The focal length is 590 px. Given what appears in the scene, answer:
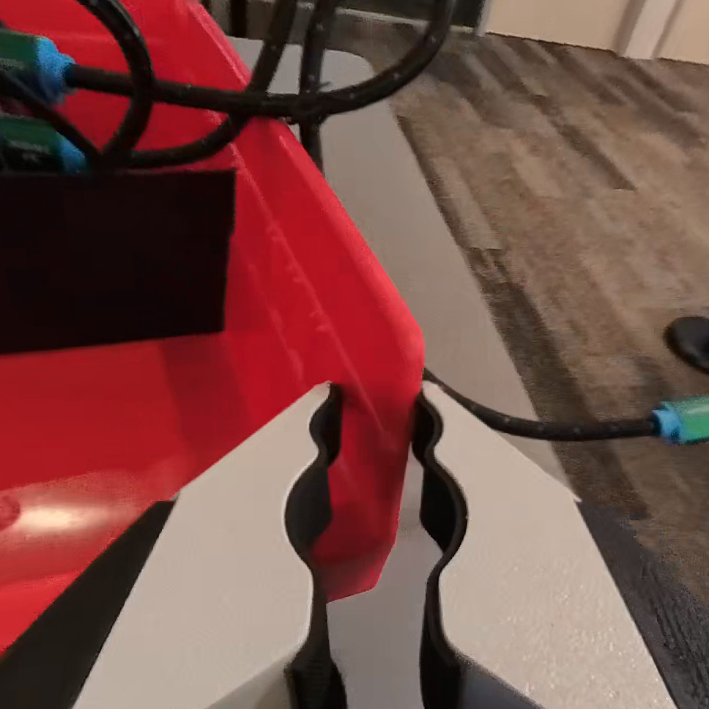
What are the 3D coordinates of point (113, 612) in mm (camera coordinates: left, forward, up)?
(31, 74, -34)

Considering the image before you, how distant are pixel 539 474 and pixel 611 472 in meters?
1.263

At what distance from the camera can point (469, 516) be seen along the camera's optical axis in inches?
3.50

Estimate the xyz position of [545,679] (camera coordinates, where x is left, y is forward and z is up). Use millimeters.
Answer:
(-22, 62, -38)

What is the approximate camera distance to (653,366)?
1527 mm

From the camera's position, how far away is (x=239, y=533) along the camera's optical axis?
0.087 meters

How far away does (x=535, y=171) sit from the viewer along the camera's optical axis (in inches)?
94.68

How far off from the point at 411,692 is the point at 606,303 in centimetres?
174.3

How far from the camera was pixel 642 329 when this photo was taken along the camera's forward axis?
165.5cm

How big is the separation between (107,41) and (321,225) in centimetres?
19.3

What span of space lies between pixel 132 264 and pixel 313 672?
0.193 m

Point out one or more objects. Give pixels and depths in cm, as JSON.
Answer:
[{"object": "red bin", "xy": [323, 283], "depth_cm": 16.4}]

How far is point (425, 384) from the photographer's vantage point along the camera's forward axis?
129 millimetres

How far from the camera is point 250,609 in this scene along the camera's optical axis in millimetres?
73

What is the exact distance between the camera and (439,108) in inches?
109.39
